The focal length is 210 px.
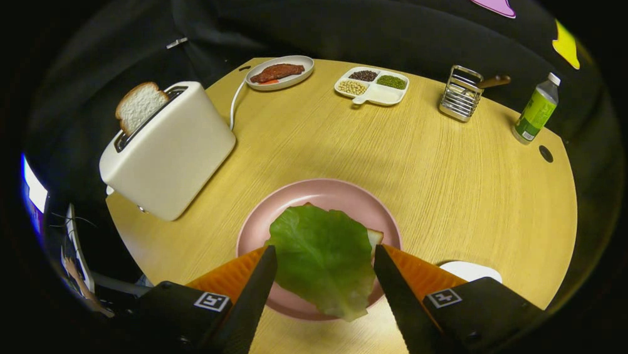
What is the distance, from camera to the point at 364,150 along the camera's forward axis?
1.088ft

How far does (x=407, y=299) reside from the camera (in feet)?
0.26

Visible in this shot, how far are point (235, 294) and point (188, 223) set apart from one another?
0.28 m

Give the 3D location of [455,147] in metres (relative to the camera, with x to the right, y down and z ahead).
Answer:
(0.251, -0.058, 0.299)

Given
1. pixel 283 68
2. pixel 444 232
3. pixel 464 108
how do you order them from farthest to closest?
pixel 283 68
pixel 464 108
pixel 444 232

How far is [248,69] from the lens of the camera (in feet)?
2.03

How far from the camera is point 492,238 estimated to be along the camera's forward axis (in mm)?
200

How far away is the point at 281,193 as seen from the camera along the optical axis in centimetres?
27.5

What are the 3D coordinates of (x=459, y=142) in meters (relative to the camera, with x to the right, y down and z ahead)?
(0.266, -0.072, 0.304)

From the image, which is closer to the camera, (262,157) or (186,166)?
(186,166)

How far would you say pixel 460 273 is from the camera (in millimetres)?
187

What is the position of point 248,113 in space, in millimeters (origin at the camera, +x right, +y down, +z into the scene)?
(-154, -166, 442)

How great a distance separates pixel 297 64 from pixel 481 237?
2.182ft

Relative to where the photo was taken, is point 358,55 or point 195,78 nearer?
point 358,55

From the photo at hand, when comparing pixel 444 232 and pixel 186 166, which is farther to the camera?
pixel 186 166

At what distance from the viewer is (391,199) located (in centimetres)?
27.5

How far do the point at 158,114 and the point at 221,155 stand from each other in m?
0.15

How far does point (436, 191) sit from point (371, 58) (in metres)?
0.50

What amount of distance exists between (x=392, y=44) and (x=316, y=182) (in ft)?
1.67

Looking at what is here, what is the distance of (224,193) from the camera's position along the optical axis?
326mm

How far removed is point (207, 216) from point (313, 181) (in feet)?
0.63

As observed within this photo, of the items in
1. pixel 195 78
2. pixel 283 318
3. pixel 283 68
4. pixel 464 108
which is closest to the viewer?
pixel 283 318

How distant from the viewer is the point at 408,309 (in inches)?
2.93
